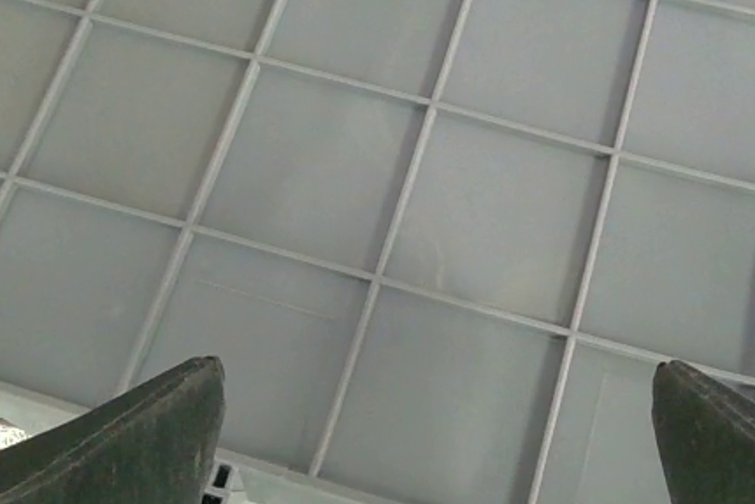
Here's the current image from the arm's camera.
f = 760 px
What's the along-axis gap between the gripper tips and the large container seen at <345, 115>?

Roughly 8.8 cm.

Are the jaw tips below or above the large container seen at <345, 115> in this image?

Below.

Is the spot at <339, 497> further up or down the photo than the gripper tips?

Down.

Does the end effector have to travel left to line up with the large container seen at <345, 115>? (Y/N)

Y.

